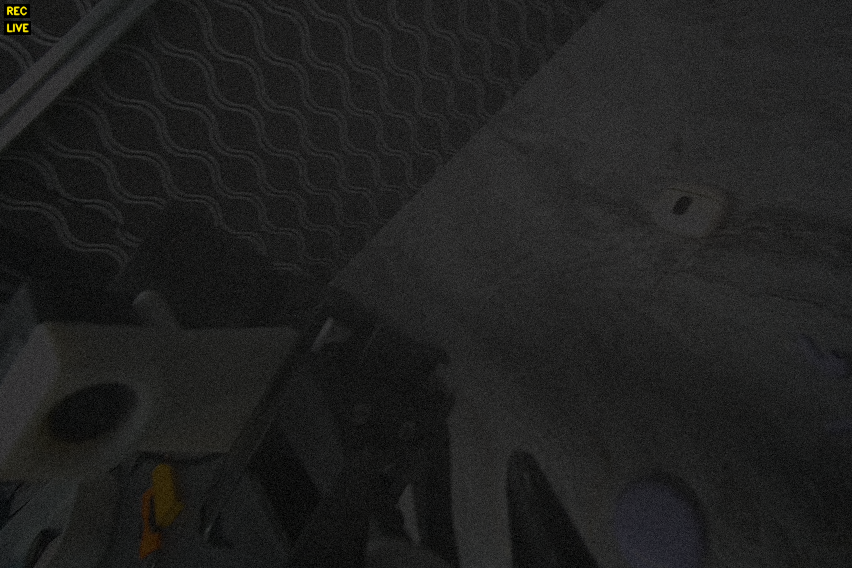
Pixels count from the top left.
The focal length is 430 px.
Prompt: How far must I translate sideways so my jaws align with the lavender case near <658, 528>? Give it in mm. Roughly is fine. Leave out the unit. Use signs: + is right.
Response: +132

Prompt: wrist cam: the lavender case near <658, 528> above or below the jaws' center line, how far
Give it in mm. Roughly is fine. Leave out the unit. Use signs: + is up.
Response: -172

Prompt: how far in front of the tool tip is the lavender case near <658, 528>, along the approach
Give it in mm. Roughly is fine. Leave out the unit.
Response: 89

